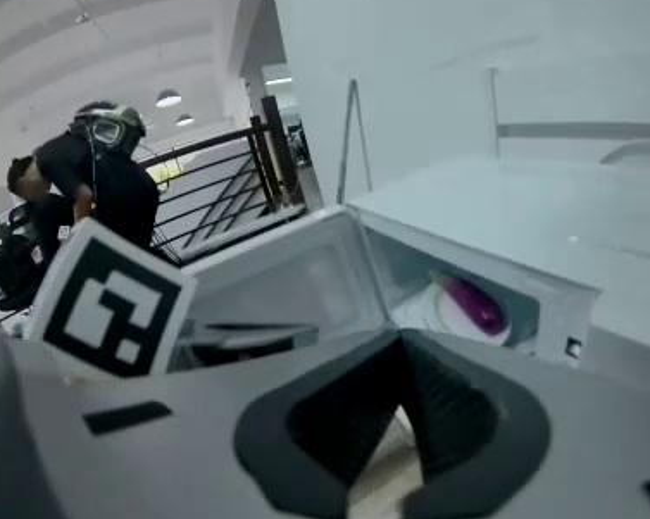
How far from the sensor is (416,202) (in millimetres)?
311

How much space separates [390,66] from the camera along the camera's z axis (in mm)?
587

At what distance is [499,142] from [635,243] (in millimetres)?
386

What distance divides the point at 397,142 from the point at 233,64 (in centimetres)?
398.7

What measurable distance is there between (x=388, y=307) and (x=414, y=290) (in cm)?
5.8

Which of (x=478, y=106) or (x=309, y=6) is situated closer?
(x=478, y=106)

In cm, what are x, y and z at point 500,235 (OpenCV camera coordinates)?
(14.5, -1.5, 18.6)

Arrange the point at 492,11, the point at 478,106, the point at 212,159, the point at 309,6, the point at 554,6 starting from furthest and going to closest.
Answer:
the point at 212,159, the point at 309,6, the point at 478,106, the point at 492,11, the point at 554,6

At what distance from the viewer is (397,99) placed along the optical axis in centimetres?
63.1

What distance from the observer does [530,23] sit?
22.3cm

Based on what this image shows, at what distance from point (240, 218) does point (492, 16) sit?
298.4cm

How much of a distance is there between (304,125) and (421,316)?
1.368 meters

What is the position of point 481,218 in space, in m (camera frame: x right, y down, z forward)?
(0.150, -0.036, 0.220)

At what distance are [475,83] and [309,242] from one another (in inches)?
17.83

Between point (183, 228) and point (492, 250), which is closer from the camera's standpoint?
point (492, 250)

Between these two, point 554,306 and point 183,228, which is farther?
point 183,228

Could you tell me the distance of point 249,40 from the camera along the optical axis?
8.689ft

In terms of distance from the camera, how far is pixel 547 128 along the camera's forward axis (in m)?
0.287

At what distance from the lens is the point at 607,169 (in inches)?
7.76

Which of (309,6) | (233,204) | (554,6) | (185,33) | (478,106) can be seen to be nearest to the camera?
(554,6)

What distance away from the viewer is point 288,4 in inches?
39.08

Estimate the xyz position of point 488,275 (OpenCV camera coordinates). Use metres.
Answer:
(0.133, 0.018, 0.190)

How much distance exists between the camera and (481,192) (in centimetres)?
27.0
